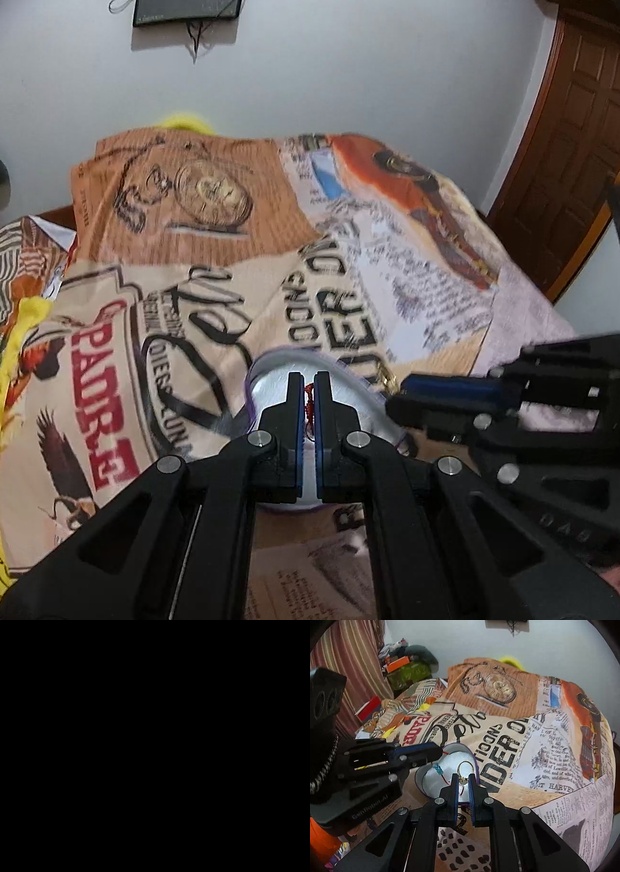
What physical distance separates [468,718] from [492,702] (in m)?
0.145

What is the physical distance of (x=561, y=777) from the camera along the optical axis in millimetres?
137

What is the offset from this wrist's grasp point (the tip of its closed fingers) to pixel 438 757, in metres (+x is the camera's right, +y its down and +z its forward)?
(-0.027, -0.026, 0.007)

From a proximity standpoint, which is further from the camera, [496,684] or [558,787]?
[496,684]

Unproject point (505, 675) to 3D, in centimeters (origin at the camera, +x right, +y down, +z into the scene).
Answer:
(19.0, -30.7, 41.4)

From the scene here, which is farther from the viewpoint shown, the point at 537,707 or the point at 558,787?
the point at 537,707

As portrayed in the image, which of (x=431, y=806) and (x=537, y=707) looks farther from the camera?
(x=537, y=707)

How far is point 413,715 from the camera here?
0.313 meters

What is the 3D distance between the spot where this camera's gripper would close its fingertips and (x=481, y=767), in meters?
0.079

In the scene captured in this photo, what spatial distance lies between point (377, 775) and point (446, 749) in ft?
0.431

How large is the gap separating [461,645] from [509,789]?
143.5cm

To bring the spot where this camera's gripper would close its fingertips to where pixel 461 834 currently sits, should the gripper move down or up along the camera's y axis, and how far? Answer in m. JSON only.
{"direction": "down", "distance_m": 0.076}

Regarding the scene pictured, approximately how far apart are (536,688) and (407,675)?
4.408 feet

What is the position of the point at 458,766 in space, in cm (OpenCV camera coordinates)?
(-0.5, 2.9, 18.8)

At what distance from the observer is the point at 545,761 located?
0.175 metres

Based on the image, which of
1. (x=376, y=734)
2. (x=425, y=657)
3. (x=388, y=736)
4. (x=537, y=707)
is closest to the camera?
(x=388, y=736)

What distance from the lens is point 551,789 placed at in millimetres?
132

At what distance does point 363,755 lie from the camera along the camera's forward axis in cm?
9.7

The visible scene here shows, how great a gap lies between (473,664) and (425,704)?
270mm

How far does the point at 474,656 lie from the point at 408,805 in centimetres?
141.0

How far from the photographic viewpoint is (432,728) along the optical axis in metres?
0.259

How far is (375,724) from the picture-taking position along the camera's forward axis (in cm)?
64.3

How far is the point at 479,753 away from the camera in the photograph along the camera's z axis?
21.4 centimetres

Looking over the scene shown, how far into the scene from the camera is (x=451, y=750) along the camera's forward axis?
0.667 ft

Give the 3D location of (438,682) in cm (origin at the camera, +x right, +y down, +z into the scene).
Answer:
(-16.7, -49.9, 79.7)

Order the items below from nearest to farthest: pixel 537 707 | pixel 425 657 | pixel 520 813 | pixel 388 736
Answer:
pixel 520 813 < pixel 388 736 < pixel 537 707 < pixel 425 657

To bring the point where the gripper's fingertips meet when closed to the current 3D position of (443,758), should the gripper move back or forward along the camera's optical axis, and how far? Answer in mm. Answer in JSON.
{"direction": "forward", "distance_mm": 73}
